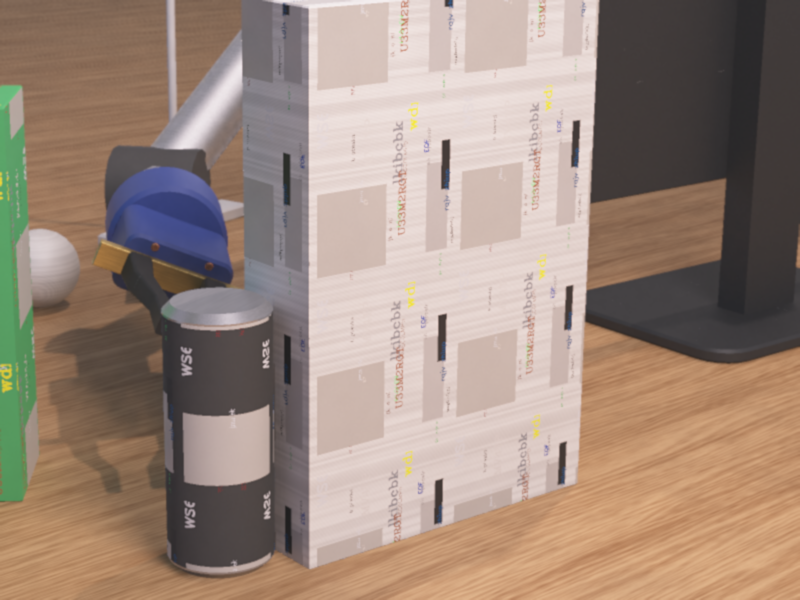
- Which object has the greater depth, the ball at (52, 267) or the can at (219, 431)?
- Looks like the ball.
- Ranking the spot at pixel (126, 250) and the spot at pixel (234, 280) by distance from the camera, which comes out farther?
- The farther one is the spot at pixel (234, 280).
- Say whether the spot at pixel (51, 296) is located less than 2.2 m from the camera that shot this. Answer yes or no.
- yes
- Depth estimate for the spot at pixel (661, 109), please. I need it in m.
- 1.203 m, roughly.
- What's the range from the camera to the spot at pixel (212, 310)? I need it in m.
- I'd estimate 0.829 m.
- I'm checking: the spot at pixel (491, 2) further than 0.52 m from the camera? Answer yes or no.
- yes
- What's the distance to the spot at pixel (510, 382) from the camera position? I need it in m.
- I'd say 0.931 m.
